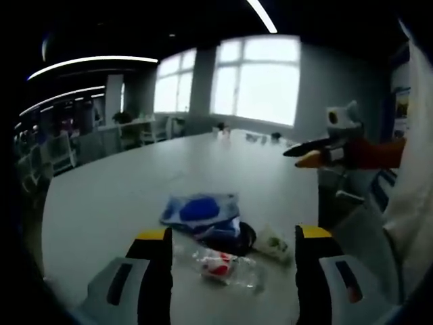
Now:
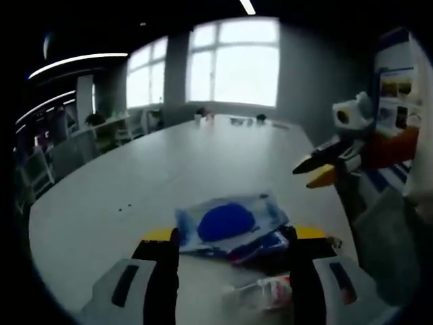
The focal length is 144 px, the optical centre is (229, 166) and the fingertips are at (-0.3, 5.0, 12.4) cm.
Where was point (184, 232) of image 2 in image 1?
[171, 211]
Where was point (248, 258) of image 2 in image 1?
[204, 234]
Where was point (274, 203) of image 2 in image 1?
[235, 201]
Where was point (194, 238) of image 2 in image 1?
[176, 217]
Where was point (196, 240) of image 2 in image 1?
[177, 218]
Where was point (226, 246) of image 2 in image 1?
[192, 224]
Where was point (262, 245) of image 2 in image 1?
[213, 226]
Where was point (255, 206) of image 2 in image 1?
[223, 202]
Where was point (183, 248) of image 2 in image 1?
[166, 221]
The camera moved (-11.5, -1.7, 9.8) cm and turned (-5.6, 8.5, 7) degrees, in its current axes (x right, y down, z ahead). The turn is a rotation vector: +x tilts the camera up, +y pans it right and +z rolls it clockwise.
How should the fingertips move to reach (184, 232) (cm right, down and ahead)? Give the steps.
In image 1: (171, 211)
Lens distortion: too large to triangulate
Depth ≈ 25.9 cm
Right of the camera ≈ -9.0 cm
Down from the camera ≈ 13.1 cm
From the fingertips = (right, down, depth) - fingertips = (-9.0, 13.1, 25.9) - (-0.3, 5.0, 12.4) = (-8.7, 8.1, 13.5) cm
Between the fingers? no
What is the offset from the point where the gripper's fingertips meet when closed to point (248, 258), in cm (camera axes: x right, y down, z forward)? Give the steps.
In image 1: (204, 234)
Lens distortion: too large to triangulate
Depth ≈ 20.1 cm
Right of the camera ≈ 3.1 cm
Down from the camera ≈ 15.0 cm
From the fingertips = (right, down, depth) - fingertips = (3.1, 15.0, 20.1) - (-0.3, 5.0, 12.4) = (3.4, 10.0, 7.7) cm
Between the fingers? no
